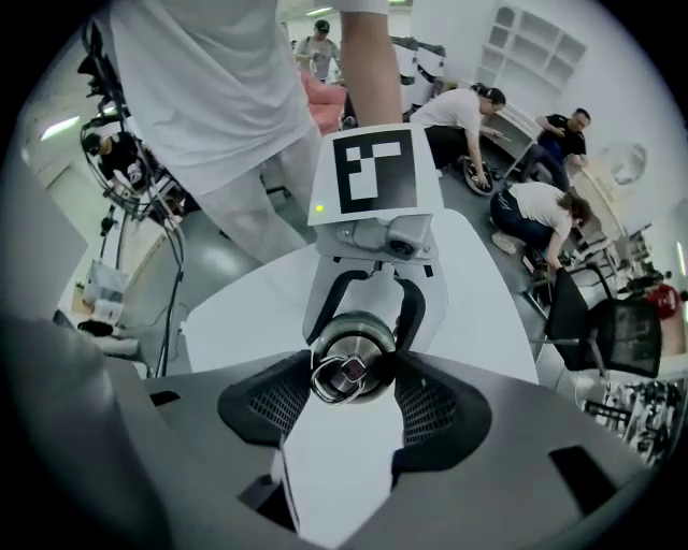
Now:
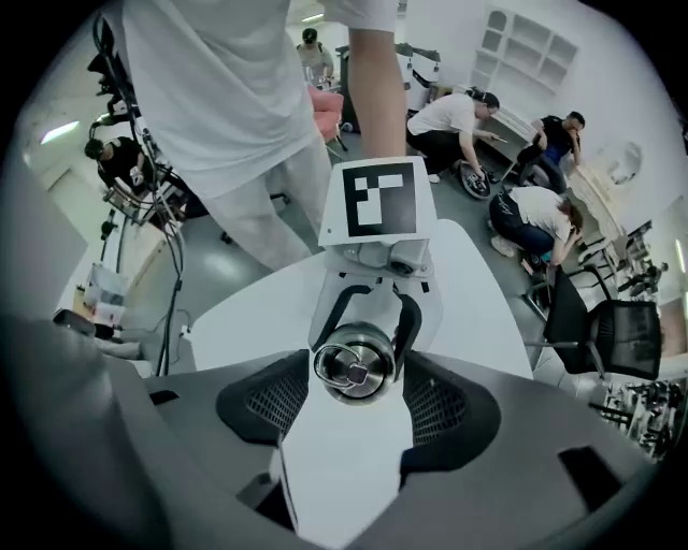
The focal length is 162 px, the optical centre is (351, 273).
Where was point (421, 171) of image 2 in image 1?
[422, 140]
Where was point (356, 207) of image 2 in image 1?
[348, 180]
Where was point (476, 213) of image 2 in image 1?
[478, 208]
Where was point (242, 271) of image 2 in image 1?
[241, 266]
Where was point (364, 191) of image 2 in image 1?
[357, 162]
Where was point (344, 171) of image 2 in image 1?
[335, 141]
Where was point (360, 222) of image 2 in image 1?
[353, 197]
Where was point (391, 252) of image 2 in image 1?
[389, 230]
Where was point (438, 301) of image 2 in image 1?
[442, 286]
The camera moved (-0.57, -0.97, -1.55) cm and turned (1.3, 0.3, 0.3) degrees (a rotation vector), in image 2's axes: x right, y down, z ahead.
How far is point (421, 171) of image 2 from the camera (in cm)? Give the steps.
Match in image 1: (422, 140)
Lens distortion: too large to triangulate
Depth by eye: about 8.3 cm
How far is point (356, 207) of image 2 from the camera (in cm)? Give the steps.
Match in image 1: (348, 180)
Lens distortion: too large to triangulate
Depth by eye: about 9.8 cm
